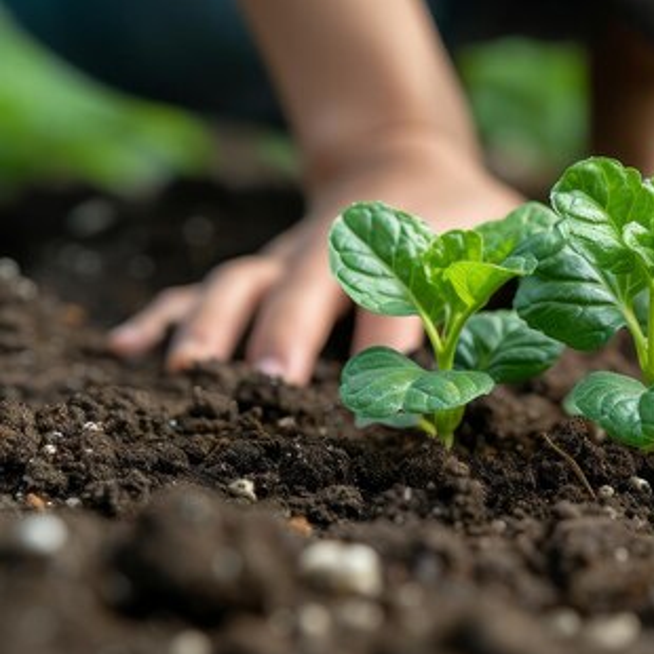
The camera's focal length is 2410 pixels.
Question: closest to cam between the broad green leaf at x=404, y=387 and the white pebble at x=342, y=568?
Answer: The white pebble is in front.

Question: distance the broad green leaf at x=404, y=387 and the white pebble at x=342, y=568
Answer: They're about 90 mm apart.

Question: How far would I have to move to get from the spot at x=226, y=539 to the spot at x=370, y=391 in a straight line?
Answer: Estimated: 95 mm.

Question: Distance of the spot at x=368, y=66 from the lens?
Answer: Roughly 842 mm.

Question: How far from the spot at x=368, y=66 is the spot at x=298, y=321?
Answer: My estimate is 131 mm.

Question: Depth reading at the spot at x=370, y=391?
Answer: Somewhere near 597 mm.

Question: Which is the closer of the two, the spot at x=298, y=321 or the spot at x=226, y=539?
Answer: The spot at x=226, y=539 sits closer.

